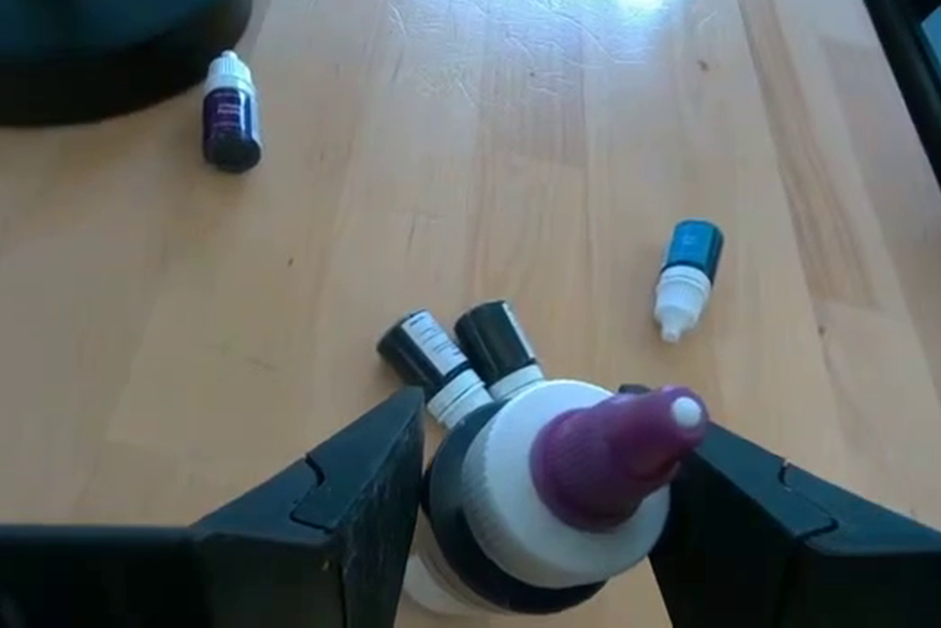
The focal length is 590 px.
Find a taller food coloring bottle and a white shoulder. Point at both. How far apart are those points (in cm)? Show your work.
Taller food coloring bottle: pixel (564, 493), depth ~ 7.1 cm
White shoulder: pixel (508, 492), depth ~ 7.5 cm
Offset across the image ~ 0.7 cm
Depth offset = 7.5 - 7.1 = 0.4 cm
Straight-line distance = sqrt(offset across the image**2 + depth offset**2) = sqrt(0.7**2 + 0.4**2) = 0.8 cm
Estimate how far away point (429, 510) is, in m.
0.09
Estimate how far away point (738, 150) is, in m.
0.27
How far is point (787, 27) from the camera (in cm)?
32.7
